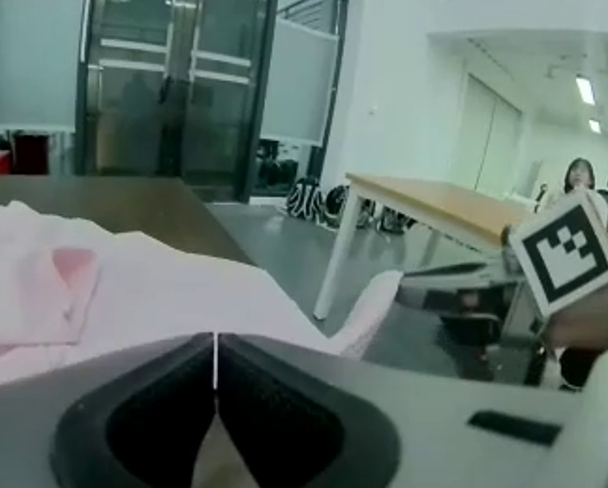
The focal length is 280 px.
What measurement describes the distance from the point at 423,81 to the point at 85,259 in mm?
4049

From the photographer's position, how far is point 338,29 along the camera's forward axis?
268.2 cm

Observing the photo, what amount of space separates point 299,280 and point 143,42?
2.26 metres

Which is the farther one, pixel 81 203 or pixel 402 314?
pixel 402 314

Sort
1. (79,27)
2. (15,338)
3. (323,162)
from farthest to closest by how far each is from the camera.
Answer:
(323,162) → (79,27) → (15,338)

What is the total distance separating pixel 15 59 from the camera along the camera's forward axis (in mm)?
1168

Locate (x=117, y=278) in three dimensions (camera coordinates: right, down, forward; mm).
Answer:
(-175, 40, 235)

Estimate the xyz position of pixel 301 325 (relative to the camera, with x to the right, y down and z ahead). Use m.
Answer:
(-0.001, 0.077, 0.276)

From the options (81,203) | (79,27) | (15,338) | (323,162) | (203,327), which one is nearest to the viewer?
(15,338)

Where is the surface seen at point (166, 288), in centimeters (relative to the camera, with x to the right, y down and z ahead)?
(-12.8, 4.6, 25.1)

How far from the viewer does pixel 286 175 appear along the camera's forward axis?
3.23m

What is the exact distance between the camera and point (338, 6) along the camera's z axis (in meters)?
2.59

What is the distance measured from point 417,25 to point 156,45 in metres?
3.00

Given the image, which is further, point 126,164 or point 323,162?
point 323,162

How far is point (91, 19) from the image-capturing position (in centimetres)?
136.1

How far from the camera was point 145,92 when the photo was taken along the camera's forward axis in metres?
1.92

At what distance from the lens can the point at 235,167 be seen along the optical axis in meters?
2.74

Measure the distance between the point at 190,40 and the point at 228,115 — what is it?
784 mm

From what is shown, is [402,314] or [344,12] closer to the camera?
[402,314]

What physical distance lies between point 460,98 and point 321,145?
246.5 centimetres

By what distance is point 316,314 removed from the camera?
1527mm

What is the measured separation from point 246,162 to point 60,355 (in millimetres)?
2790

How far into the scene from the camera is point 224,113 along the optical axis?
7.892 feet
